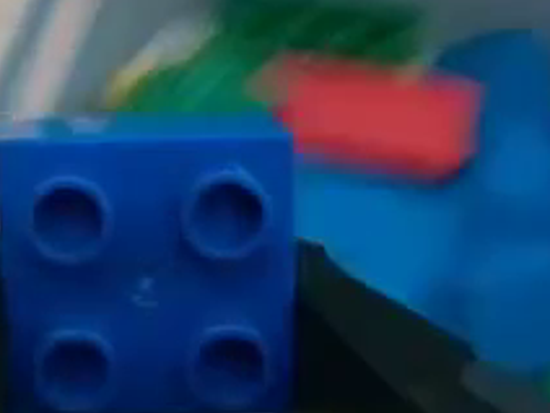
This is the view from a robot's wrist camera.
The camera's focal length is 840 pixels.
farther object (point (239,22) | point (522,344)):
Point (239,22)
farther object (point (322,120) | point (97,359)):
Point (322,120)
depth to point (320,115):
0.249 metres
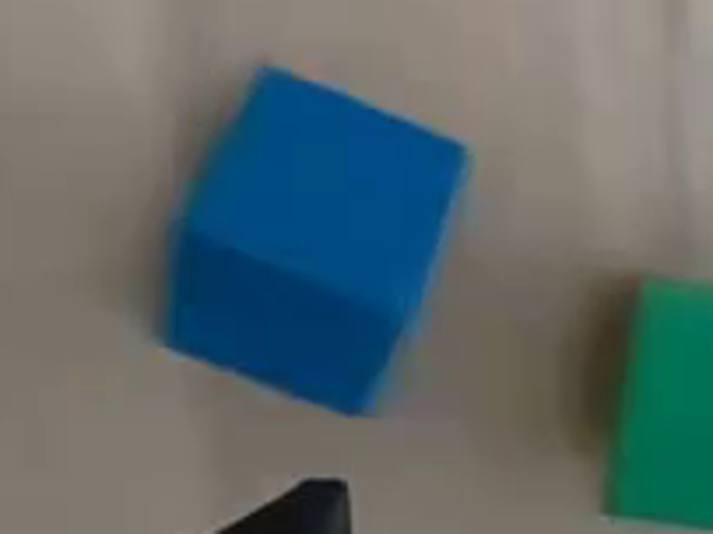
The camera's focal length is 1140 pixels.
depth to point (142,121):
0.155 metres
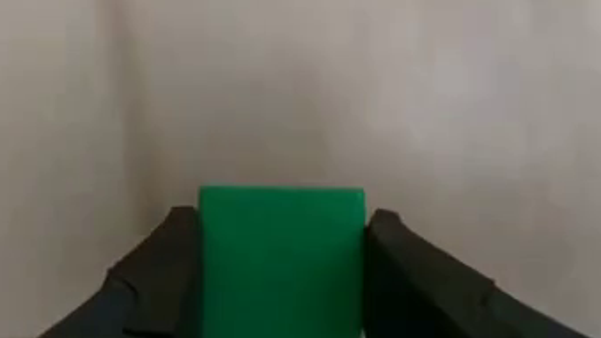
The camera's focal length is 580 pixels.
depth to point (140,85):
0.118 metres
